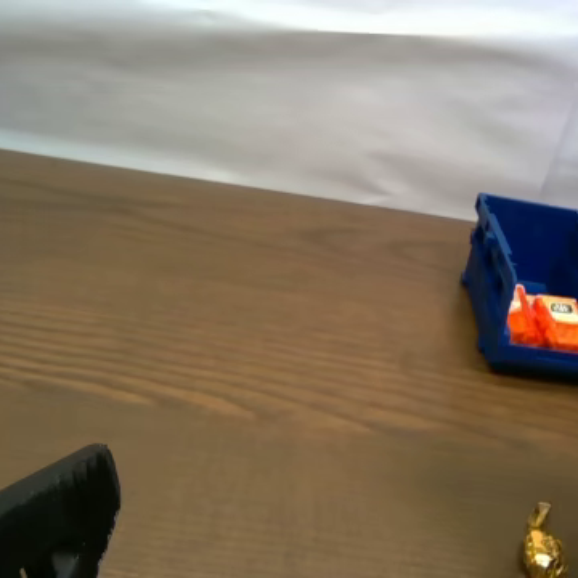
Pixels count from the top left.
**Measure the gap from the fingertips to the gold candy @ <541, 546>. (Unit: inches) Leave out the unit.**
8.2

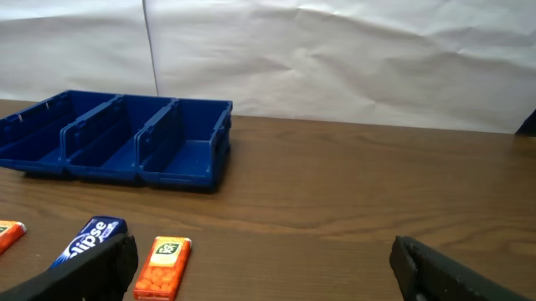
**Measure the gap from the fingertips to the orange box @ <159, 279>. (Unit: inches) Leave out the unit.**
7.8

